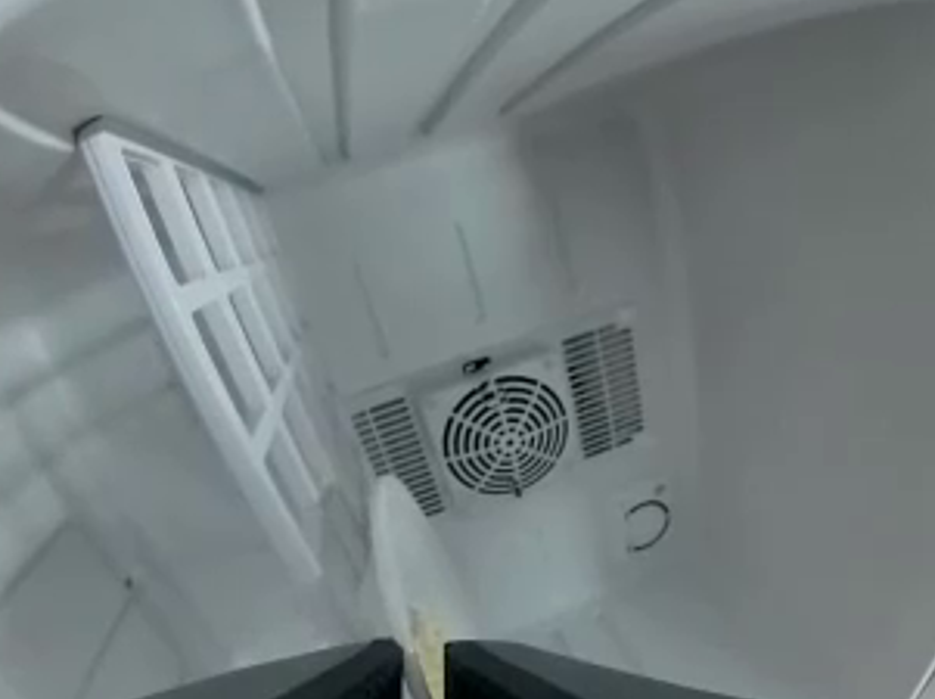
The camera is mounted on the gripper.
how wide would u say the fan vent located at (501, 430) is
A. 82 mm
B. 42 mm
A
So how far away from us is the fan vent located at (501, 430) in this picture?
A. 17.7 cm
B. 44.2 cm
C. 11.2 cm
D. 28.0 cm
D
